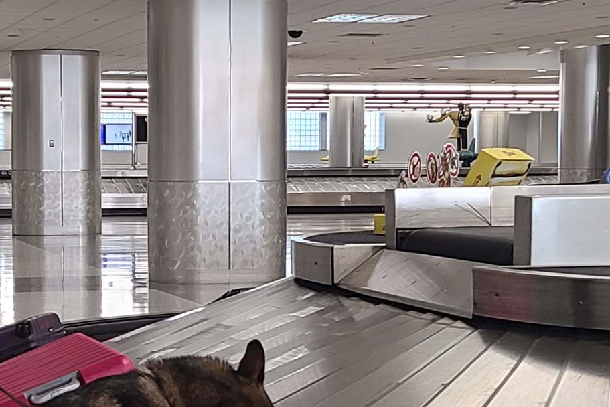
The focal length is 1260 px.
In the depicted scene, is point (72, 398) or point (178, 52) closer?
point (72, 398)

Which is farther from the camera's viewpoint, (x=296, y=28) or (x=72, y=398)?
(x=296, y=28)

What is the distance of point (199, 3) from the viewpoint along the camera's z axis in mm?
15936

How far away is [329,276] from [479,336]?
60.9 inches

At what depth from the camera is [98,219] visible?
79.8 ft

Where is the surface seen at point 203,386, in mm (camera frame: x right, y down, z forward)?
(-244, 441, 3010)

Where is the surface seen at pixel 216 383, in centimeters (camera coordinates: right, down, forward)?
(-21, 44, 302)

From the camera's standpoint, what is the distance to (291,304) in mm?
6123

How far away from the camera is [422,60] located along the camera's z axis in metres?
31.1

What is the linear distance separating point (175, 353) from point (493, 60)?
29144 mm

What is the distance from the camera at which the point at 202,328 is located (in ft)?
19.6

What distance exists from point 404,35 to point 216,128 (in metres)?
8.48

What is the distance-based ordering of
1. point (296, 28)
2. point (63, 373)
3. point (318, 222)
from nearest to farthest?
1. point (63, 373)
2. point (296, 28)
3. point (318, 222)

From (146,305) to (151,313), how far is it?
4.45 meters

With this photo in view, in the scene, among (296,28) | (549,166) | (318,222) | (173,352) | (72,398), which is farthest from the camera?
(549,166)

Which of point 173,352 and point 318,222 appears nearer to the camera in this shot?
point 173,352

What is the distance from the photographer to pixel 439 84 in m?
43.1

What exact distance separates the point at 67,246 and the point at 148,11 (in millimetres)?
5451

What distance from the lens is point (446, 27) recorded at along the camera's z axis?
73.5 ft

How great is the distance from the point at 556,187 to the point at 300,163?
183 ft

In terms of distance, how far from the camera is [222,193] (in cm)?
1619

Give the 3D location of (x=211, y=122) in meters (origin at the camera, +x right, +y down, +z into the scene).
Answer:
(-1.18, -1.03, 16.02)

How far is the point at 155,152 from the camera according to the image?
16.2 m
